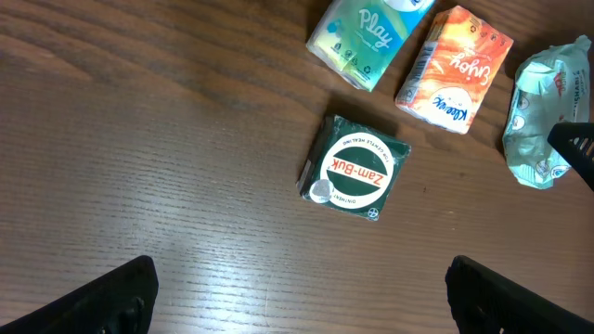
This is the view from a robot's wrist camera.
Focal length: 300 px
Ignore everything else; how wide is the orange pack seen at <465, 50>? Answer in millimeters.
53
